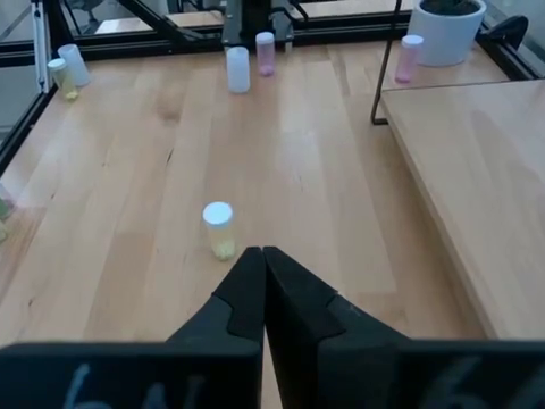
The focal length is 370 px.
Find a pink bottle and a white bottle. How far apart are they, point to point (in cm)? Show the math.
Pink bottle: pixel (265, 38), depth ≈ 56.1 cm
White bottle: pixel (236, 55), depth ≈ 53.8 cm
Gap in the image plane ≈ 5.7 cm
Depth gap = 56.1 − 53.8 = 2.3 cm
Distance = √(gap in the image plane² + depth gap²) = √(5.7² + 2.3²) = 6.1 cm
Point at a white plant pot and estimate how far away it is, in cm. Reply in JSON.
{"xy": [449, 32], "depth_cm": 53.3}
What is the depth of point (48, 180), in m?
0.481
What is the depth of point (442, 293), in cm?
31.9
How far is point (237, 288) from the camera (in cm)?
7.7
